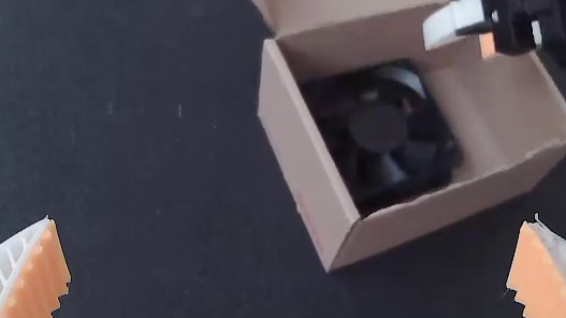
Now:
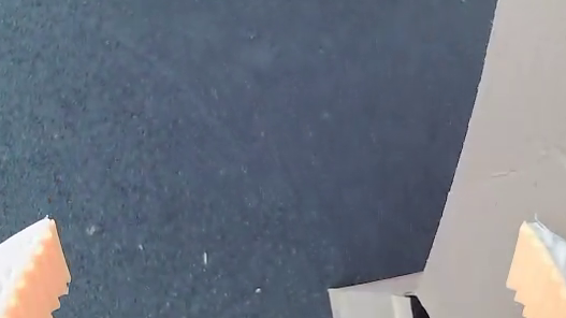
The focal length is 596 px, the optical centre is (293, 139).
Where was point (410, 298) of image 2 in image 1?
[276, 41]
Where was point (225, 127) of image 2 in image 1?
[181, 46]
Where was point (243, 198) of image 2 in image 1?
[197, 77]
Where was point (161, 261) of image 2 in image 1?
[153, 117]
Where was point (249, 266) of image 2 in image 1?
[206, 111]
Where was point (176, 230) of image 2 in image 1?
[160, 100]
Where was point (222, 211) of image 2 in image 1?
[186, 85]
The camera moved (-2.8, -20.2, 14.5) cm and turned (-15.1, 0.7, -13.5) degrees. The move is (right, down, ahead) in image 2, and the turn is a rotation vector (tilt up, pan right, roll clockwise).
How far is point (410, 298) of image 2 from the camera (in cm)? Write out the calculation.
Same point in image 1: (276, 41)
Lens distortion: too large to triangulate
Depth: about 18.1 cm
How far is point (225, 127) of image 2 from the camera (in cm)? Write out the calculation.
Same point in image 1: (181, 46)
Lens distortion: small
With the camera's turn undone = (181, 46) rotated by (15.1, -0.7, 13.5) degrees = (210, -153)
Parallax in y = -153 - 127 = -280 px
Pixels from centre = -153 - 139 = -292 px
Depth = (focal length * move down - pixels from centre * move ahead) / parallax = (596 * (-20.2) - (-292) * 14.5) / (-280) = (-12039.2 - (-4234)) / (-280) = -7805.2 / (-280) = 27.9 cm
